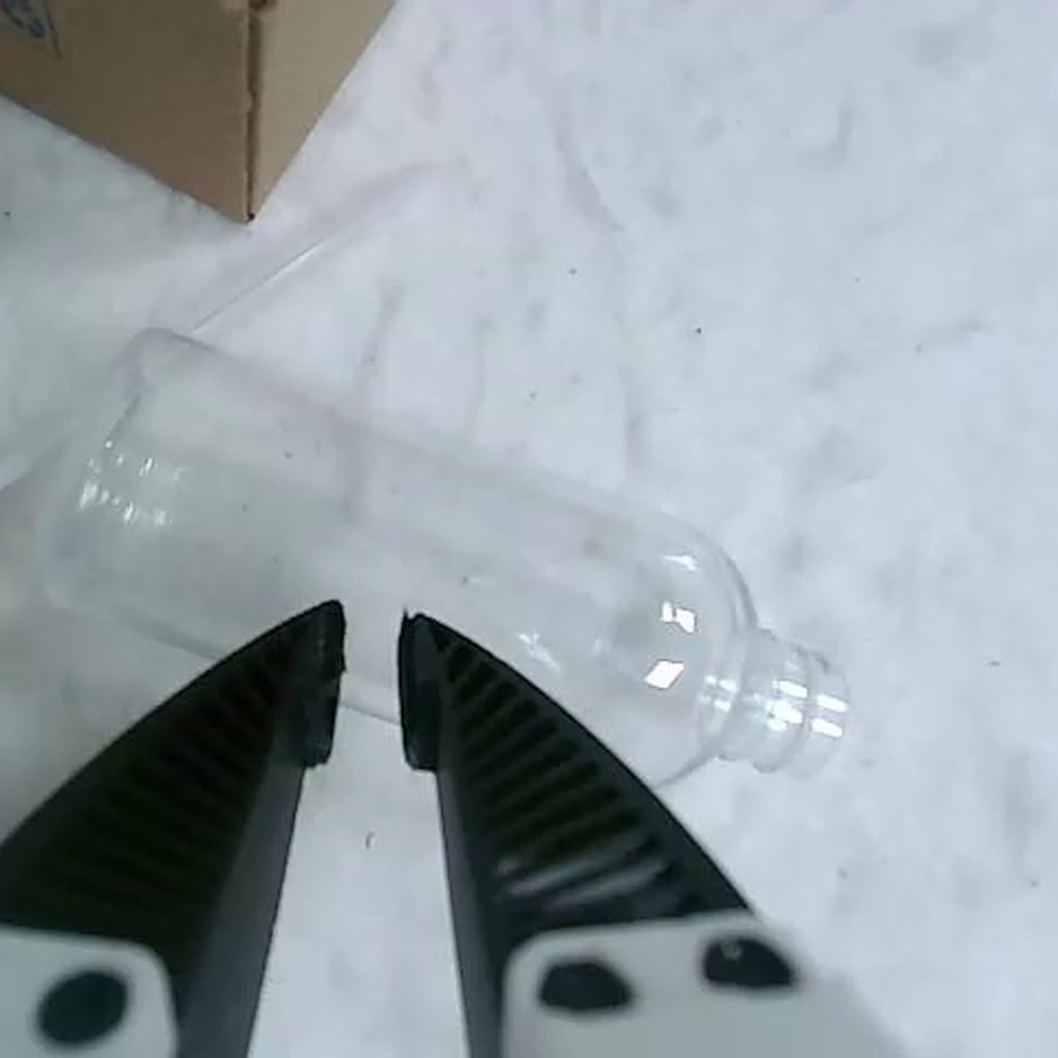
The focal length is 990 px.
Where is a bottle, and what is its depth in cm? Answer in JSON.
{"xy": [221, 501], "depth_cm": 16.9}
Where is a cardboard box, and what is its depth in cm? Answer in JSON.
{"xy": [208, 93], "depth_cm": 15.3}
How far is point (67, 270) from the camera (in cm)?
17.3
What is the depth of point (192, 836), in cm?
9.6
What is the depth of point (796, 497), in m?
0.190
